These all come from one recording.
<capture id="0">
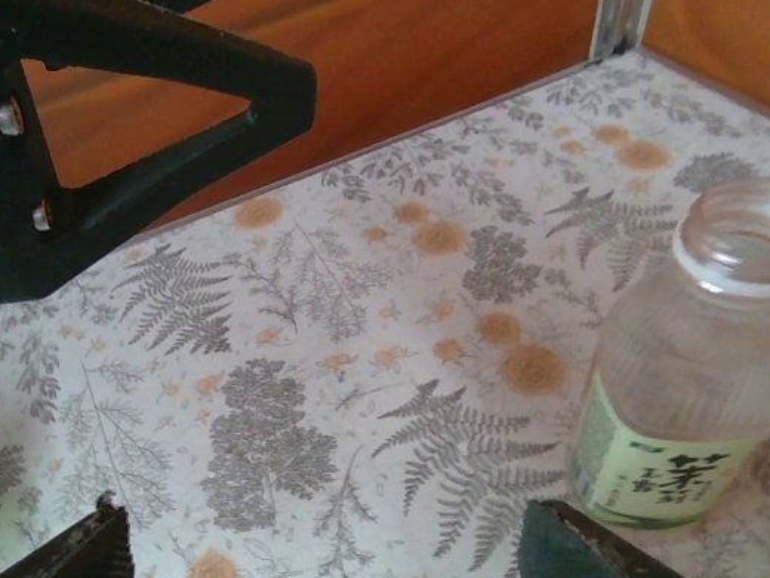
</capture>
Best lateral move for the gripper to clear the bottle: left.
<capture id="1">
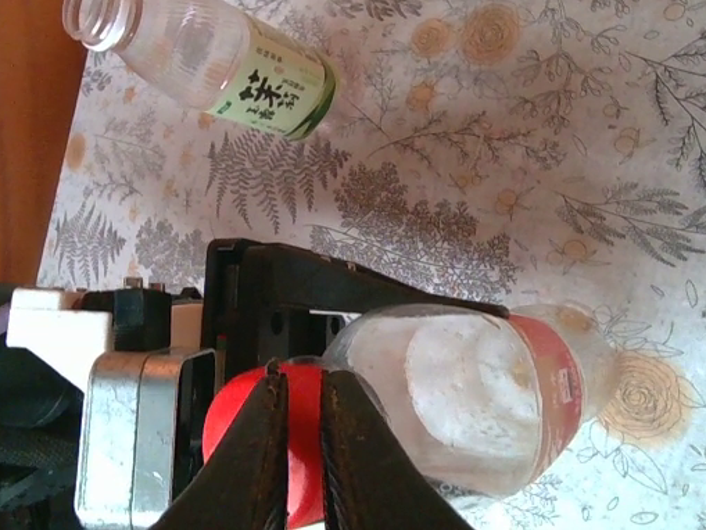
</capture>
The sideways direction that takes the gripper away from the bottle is right.
